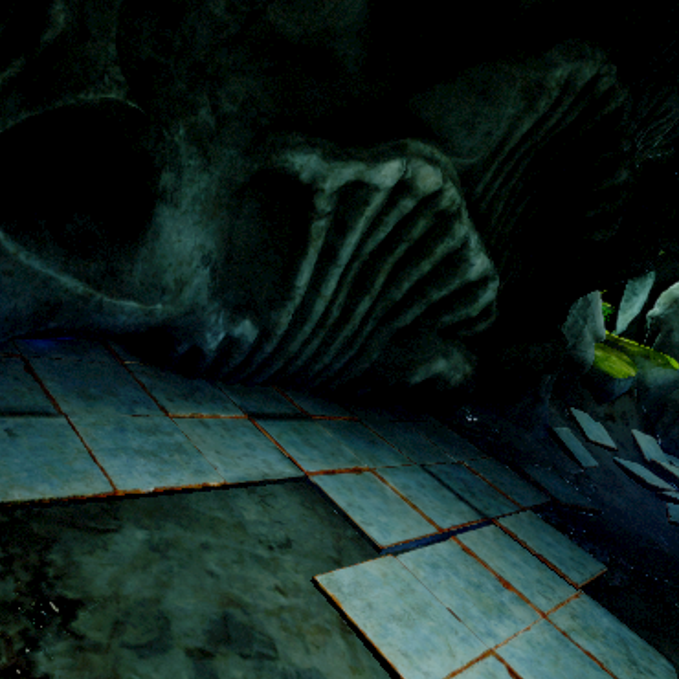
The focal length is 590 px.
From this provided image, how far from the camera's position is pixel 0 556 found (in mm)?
2446

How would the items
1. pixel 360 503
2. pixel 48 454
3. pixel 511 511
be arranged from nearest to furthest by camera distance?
pixel 48 454 → pixel 360 503 → pixel 511 511

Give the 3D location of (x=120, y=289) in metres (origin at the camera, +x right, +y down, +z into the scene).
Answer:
(-1.56, -0.35, 4.05)

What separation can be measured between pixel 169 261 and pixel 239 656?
2.73m

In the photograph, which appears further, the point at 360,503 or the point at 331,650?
the point at 360,503

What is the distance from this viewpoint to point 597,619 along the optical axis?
4.35m

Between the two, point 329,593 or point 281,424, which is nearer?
point 329,593

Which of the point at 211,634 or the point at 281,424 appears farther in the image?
the point at 281,424

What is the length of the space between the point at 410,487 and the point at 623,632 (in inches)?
70.1

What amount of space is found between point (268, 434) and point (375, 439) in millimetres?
1442

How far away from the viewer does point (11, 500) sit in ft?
8.88

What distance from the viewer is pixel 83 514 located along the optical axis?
9.61 feet

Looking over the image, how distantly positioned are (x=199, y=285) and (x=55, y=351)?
4.04 ft

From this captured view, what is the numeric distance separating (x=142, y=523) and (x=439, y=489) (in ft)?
9.63

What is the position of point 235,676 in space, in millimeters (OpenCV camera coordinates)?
(-453, 1448, 2488)

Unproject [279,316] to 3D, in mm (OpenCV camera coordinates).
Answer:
(-516, -188, 4889)

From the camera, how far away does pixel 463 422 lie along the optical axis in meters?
7.80

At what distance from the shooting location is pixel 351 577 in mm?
3463

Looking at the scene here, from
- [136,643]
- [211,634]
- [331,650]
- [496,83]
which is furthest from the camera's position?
[496,83]

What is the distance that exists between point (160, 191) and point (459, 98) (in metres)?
2.73

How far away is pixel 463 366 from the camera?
5.60 metres

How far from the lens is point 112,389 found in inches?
166

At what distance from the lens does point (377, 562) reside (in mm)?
3738
